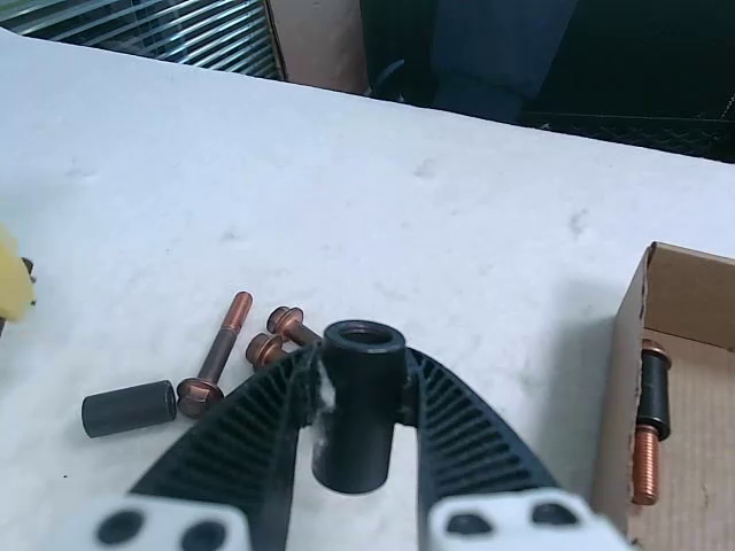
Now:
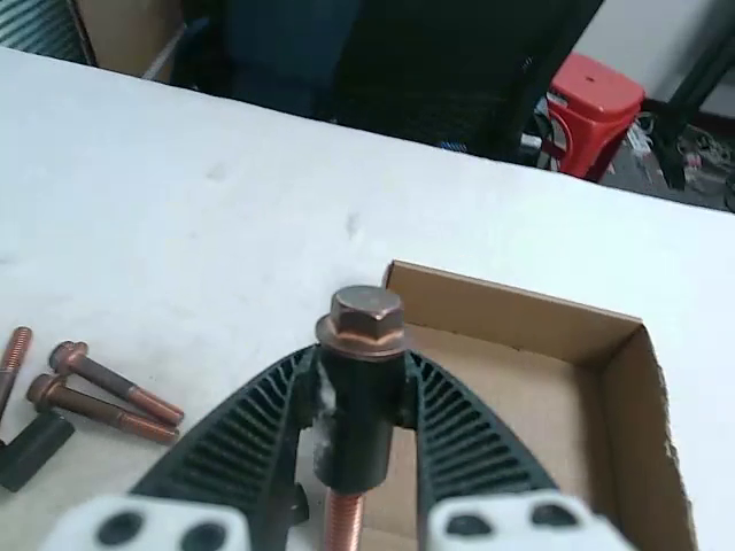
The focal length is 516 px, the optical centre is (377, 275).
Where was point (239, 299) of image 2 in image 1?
[454, 286]
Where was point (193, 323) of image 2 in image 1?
[406, 305]
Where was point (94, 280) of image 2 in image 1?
[310, 257]
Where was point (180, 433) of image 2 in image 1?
hidden
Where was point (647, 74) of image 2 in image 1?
out of view
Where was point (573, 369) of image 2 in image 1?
out of view
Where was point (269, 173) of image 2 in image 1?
[479, 173]
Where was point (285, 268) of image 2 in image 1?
[502, 260]
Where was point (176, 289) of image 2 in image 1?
[388, 271]
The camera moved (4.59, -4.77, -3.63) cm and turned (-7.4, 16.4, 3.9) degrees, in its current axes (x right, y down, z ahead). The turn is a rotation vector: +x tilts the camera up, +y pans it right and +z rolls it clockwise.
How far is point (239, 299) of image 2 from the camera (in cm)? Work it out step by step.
In image 1: (454, 286)
Lens distortion: small
Corrected for the turn = (454, 286) rotated by (7.4, -16.4, -3.9) degrees = (303, 219)
Shift in y = 219 − 299 = -80 px
Pixels from centre = 219 − 275 = -56 px
Depth = (focal length × move down − pixels from centre × move ahead) / shift = (516 × (-4.77) − (-56) × (-3.63)) / (-80) = (-2461.32 − 203.28) / (-80) = -2664.6 / (-80) = 33.3 cm
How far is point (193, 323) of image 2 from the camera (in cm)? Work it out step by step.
In image 1: (406, 305)
Lens distortion: small
Corrected for the turn = (406, 305) rotated by (7.4, -16.4, -3.9) degrees = (256, 241)
Shift in y = 241 − 323 = -82 px
Pixels from centre = 241 − 275 = -34 px
Depth = (focal length × move down − pixels from centre × move ahead) / shift = (516 × (-4.77) − (-34) × (-3.63)) / (-82) = (-2461.32 − 123.42) / (-82) = -2584.74 / (-82) = 31.5 cm
